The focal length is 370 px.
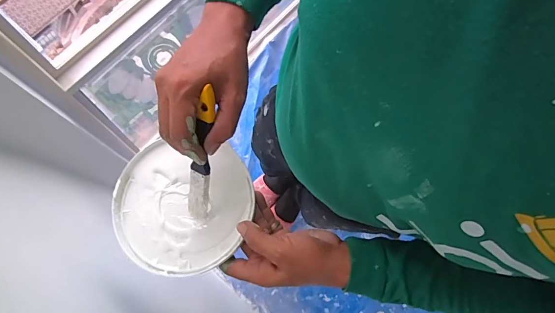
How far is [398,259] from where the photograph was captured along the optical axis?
40.4cm

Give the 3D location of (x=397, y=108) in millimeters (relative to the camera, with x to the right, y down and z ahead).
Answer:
(76, -30, 240)

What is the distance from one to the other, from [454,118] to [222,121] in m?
0.215

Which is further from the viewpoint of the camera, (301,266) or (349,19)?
(301,266)

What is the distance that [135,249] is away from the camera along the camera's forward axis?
0.441m

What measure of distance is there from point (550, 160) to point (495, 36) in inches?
2.65

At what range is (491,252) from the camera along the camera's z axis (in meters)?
0.240

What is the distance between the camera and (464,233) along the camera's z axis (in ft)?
0.798

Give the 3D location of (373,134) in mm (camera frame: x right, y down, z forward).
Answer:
(68, -16, 267)

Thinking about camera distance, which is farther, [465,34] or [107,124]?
[107,124]

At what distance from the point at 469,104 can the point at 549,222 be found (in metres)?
0.076

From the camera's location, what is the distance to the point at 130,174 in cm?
46.9

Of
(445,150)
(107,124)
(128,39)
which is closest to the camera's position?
(445,150)

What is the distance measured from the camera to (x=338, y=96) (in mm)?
282

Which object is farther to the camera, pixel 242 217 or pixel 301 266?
pixel 242 217

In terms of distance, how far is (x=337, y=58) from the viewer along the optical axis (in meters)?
0.260

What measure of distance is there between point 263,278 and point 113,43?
2.029ft

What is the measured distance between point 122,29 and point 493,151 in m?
0.775

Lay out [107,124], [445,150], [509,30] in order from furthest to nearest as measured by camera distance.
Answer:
[107,124] → [445,150] → [509,30]

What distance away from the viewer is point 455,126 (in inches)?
8.41

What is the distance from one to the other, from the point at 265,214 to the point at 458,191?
26.8cm

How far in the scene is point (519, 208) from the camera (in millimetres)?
210

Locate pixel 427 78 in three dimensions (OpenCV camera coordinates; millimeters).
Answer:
(86, -45, 217)
